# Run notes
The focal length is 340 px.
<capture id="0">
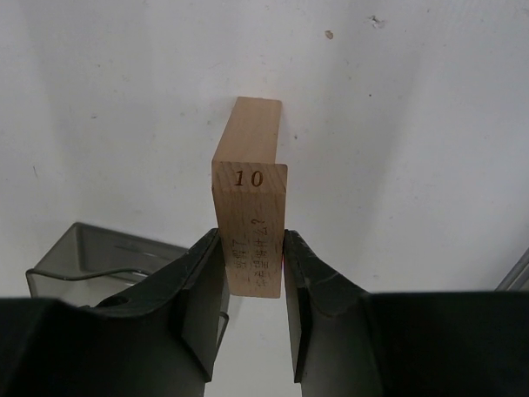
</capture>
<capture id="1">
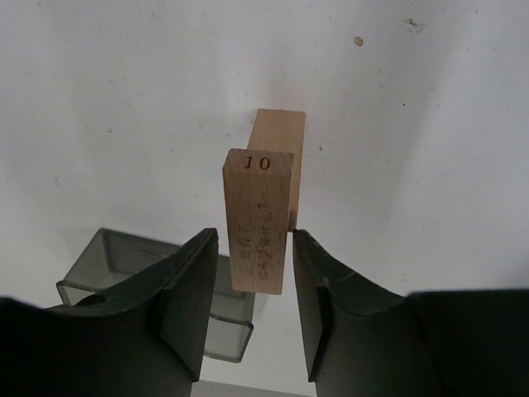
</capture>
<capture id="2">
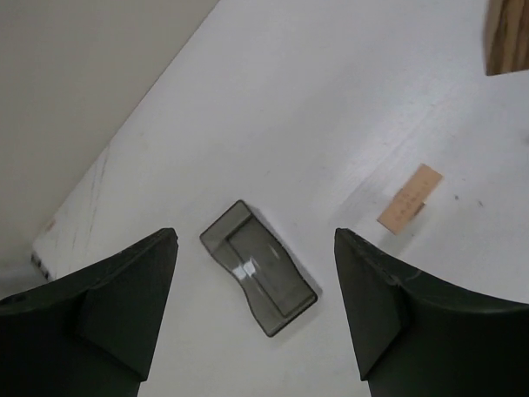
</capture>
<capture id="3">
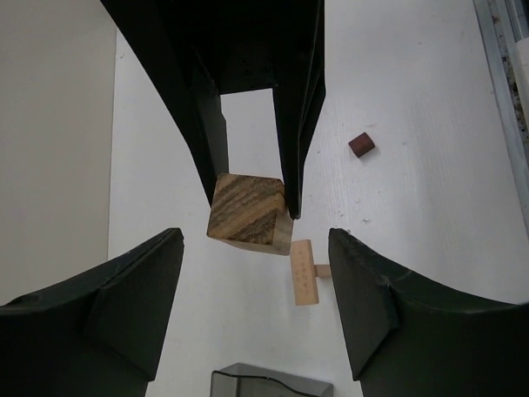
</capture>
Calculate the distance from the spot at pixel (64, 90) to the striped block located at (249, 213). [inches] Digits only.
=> 26.0
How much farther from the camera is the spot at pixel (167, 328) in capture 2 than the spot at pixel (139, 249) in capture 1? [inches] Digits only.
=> 7.8
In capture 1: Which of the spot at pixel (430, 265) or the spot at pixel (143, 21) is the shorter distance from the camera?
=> spot at pixel (143, 21)
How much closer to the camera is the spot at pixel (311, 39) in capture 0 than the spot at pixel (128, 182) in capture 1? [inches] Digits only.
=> 2.5
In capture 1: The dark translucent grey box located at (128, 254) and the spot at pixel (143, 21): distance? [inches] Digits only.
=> 8.7
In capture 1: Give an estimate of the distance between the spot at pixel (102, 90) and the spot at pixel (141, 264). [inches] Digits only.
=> 7.3
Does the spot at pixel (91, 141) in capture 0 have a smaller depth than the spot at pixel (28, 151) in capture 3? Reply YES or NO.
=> YES
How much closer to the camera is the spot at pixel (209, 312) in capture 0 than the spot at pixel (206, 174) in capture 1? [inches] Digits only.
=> 6.0
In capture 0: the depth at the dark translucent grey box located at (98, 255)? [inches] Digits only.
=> 13.0
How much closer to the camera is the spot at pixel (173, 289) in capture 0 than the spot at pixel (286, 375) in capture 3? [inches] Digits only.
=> 15.8
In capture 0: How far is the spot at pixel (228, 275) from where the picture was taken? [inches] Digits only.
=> 5.9
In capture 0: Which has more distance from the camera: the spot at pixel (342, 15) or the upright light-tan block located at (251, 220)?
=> spot at pixel (342, 15)
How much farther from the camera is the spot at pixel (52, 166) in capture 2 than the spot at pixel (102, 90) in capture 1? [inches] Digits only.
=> 13.1
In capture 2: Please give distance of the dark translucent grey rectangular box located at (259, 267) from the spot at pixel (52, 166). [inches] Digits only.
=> 14.7
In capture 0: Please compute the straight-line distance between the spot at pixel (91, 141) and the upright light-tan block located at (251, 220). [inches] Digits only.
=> 7.5
